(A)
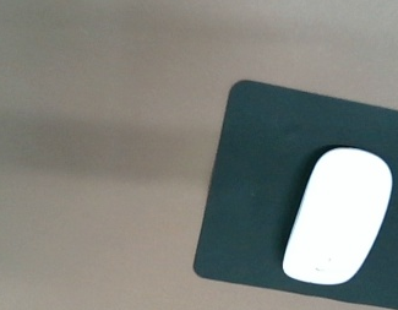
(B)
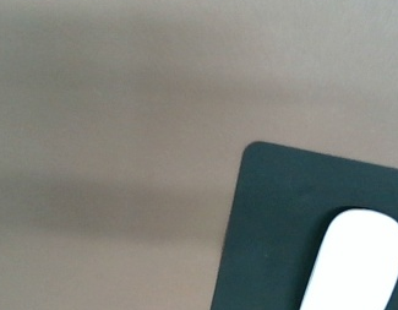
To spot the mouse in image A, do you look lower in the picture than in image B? No.
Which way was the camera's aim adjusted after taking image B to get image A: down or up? Down.
